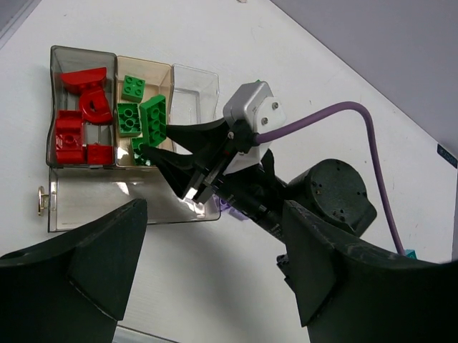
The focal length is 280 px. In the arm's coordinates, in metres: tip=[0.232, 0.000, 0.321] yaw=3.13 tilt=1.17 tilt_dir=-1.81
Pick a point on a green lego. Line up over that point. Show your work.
Green lego: pixel (132, 86)
Going straight down, the gripper lands at: (124, 226)
Error right in the image ≈ -0.008 m, ignoring height (the point only appears right of the landing spot because of the viewpoint)
Error up in the image ≈ 0.215 m
Image right, in the arm's axes = (cos(yaw), sin(yaw)) = (cos(3.13), sin(3.13)) = (-1.000, 0.012)
Image up, in the arm's axes = (-sin(yaw), cos(yaw)) = (-0.012, -1.000)
Move = error right * image right + error up * image up = -0.008 * (-1.000, 0.012) + 0.215 * (-0.012, -1.000) = (0.005, -0.215) m
New position = tip + move = (0.232, 0.000) + (0.005, -0.215) = (0.237, -0.215) m
Distance to move = sqrt(0.005^2 + (-0.215)^2) = 0.215 m
Already lined up (within 0.02 m)? 0.215 >= 0.02, so no
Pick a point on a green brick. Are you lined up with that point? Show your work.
Green brick: pixel (153, 112)
Going straight down, the gripper lands at: (124, 226)
Error right in the image ≈ 0.004 m
Error up in the image ≈ 0.130 m
Image right, in the arm's axes = (cos(yaw), sin(yaw)) = (cos(3.13), sin(3.13)) = (-1.000, 0.012)
Image up, in the arm's axes = (-sin(yaw), cos(yaw)) = (-0.012, -1.000)
Move = error right * image right + error up * image up = 0.004 * (-1.000, 0.012) + 0.130 * (-0.012, -1.000) = (-0.006, -0.130) m
New position = tip + move = (0.232, 0.000) + (-0.006, -0.130) = (0.226, -0.130) m
Distance to move = sqrt((-0.006)^2 + (-0.130)^2) = 0.130 m
Lined up (within 0.02 m)? 0.130 >= 0.02, so no
